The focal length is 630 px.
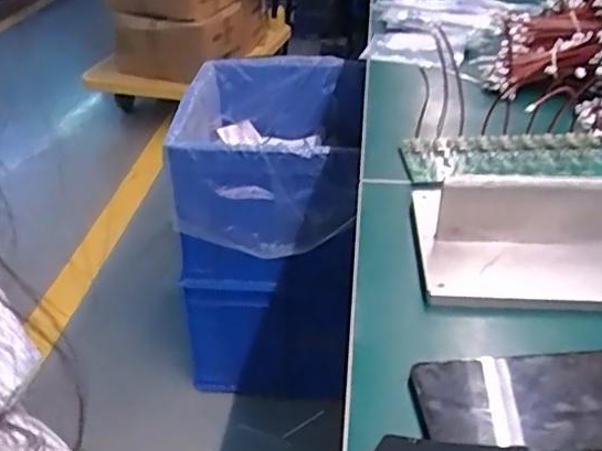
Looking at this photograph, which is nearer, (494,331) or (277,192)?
(494,331)

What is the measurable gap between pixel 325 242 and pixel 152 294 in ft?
1.42

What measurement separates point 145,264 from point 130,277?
4.9cm

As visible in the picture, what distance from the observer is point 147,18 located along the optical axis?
2.25m

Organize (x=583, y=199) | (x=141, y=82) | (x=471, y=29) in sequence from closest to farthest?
(x=583, y=199) → (x=471, y=29) → (x=141, y=82)

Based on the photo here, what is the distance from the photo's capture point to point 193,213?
1004mm

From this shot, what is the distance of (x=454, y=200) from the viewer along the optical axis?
47.1cm

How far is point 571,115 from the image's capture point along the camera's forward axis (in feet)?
2.19

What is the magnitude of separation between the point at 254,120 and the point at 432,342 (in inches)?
35.82

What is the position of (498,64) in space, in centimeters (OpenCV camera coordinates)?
(22.8, -18.6, 73.4)

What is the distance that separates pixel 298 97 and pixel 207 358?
0.55 metres

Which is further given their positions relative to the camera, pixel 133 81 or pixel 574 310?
pixel 133 81

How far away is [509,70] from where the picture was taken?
0.72 metres

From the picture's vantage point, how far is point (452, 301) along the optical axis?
44.1cm

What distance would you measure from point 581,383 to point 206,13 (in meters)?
1.86

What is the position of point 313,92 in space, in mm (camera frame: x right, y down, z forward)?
(24, -266, 1251)

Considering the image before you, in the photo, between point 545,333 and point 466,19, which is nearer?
point 545,333

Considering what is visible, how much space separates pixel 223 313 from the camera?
3.910 ft

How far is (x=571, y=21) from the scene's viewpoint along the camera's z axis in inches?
28.78

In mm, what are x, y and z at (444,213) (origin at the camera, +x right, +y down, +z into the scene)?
(108, -9, 479)

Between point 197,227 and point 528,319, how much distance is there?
0.68 metres

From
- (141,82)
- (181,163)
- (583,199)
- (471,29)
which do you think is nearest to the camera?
(583,199)

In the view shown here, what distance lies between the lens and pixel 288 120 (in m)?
1.25
